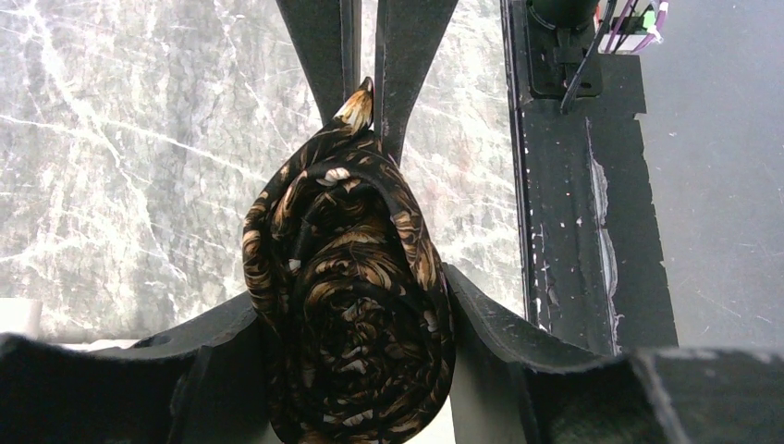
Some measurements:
> Estimate depth: the fabric @ [347, 282]. Tell me briefly.
Depth: 9.9 cm.
> Measure the sideways offset of the fabric @ [347, 282] from the jaws. Tell me briefly.
Probably 0.5 cm left.
